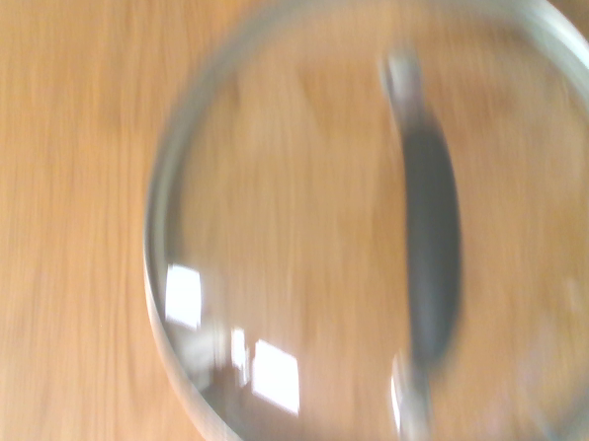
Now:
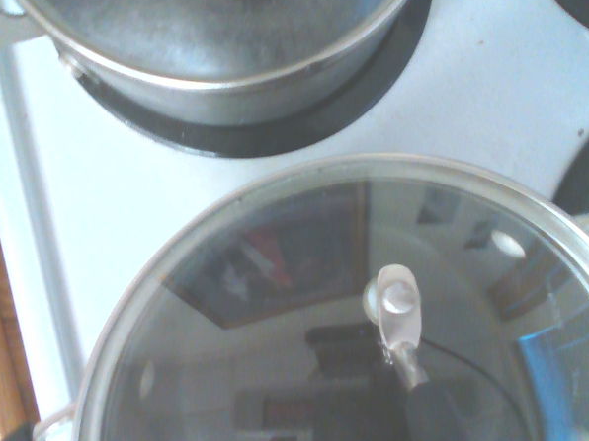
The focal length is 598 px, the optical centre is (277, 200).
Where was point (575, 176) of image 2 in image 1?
out of view
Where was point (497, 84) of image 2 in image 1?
out of view
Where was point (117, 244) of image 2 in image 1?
out of view
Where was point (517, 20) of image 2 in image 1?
out of view
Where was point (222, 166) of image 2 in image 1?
out of view
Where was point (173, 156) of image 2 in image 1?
out of view
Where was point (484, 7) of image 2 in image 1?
out of view
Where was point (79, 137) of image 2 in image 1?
out of view
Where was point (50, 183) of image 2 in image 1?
out of view
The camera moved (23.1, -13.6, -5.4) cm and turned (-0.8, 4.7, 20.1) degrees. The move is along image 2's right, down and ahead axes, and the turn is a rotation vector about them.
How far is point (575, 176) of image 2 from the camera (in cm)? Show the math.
Match in image 1: out of view, so can't triangulate
Estimated depth ≈ 28.5 cm
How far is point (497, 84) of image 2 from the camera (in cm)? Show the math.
Match in image 1: out of view, so can't triangulate
Estimated depth ≈ 28.9 cm
